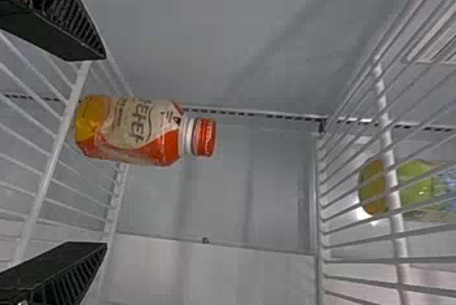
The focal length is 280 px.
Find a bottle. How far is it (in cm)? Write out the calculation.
Location: (135, 131)
Edge pixels: (76, 126), (215, 137)
Span in the image = sqrt((215 - 76)^2 + (137 - 126)^2) = 139 px
True span ≈ 12.7 cm
Distance from the camera = focal length * true span / span in the image = 280 * 12.7 / 139 = 25.6 cm
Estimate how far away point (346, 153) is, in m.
0.403
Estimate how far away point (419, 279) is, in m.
0.350
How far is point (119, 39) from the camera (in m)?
0.305
